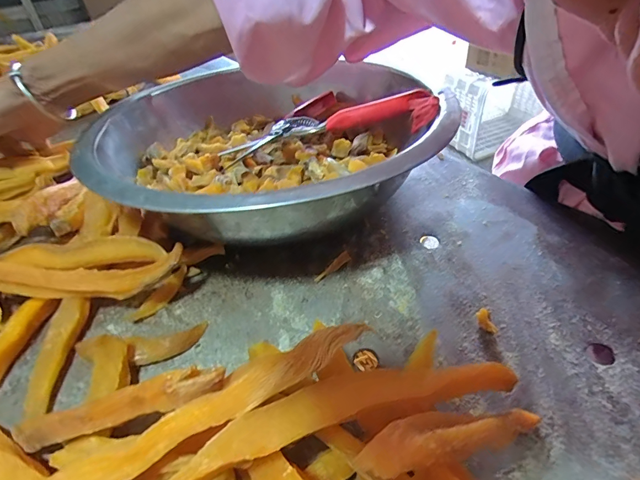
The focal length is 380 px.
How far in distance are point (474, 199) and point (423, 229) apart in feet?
0.198

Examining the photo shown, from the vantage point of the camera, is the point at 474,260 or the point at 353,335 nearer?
the point at 353,335

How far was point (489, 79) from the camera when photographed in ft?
5.593

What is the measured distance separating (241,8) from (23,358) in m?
0.258

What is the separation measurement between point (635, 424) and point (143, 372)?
0.263m

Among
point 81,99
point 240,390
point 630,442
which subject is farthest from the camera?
point 81,99

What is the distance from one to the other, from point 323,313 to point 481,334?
98 millimetres

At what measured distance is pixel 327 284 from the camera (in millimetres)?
266

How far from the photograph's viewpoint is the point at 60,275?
9.65 inches

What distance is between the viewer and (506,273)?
261 mm

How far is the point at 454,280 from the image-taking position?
0.261 m

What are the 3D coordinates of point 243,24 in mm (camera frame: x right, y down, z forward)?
(-49, -137, 239)

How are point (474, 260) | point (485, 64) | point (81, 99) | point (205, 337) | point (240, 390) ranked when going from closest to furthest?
point (240, 390)
point (205, 337)
point (474, 260)
point (81, 99)
point (485, 64)

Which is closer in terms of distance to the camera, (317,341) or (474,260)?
(317,341)

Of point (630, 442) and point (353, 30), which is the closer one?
point (630, 442)

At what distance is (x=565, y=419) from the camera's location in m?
0.188

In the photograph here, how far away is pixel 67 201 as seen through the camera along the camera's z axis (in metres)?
0.327

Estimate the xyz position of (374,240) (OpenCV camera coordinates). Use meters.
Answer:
(0.043, 0.000, 0.295)

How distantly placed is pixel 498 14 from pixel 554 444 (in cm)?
24.5

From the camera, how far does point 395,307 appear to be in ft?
0.814

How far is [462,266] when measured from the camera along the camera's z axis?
27.0cm

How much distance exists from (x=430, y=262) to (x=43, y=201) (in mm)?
307

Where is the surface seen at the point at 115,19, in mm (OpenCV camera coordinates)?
(-161, -174, 296)
